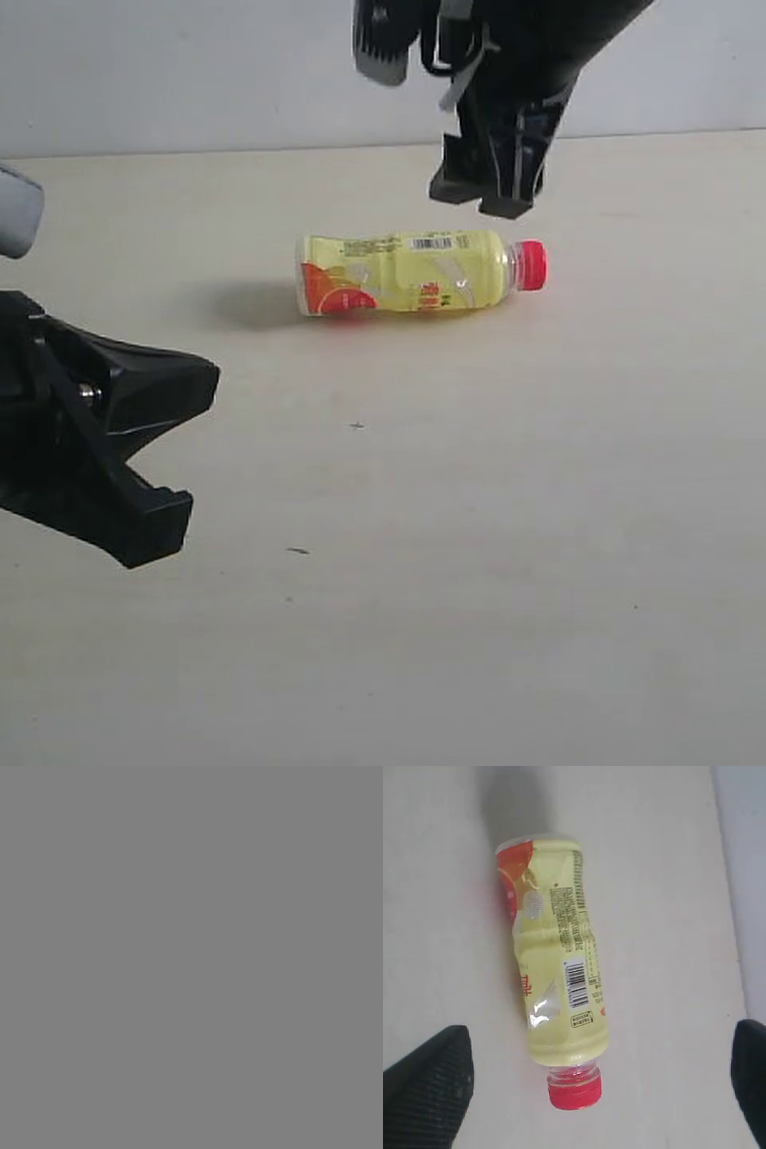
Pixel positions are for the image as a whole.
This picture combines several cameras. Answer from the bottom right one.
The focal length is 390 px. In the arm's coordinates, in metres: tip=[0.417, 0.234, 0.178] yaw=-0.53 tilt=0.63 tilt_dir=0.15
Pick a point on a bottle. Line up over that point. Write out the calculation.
Bottle: pixel (555, 966)
Going straight down, the gripper lands at: (461, 988)
Gap right in the image ≈ 0.049 m
Gap up in the image ≈ 0.019 m
Image right, in the arm's axes = (cos(yaw), sin(yaw)) = (cos(-0.53), sin(-0.53)) = (0.863, -0.506)
Image up, in the arm's axes = (-sin(yaw), cos(yaw)) = (0.506, 0.863)
Move = gap right × image right + gap up × image up = 0.049 × (0.863, -0.506) + 0.019 × (0.506, 0.863) = (0.052, -0.008) m
Goal = tip + move = (0.417, 0.234) + (0.052, -0.008) = (0.469, 0.226) m
Distance to move = √(0.052² + (-0.008)²) = 0.053 m
Lined up to begin with (within 0.02 m)? 0.053 ≥ 0.02, so no
